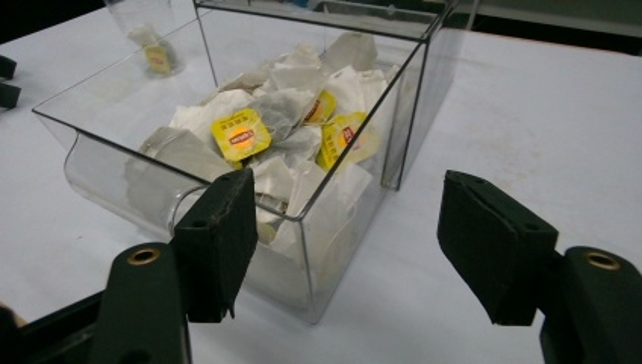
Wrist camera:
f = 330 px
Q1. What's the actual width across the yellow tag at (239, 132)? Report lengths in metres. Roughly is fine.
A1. 0.03 m

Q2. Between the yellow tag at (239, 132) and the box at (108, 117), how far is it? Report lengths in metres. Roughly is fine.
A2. 0.08 m

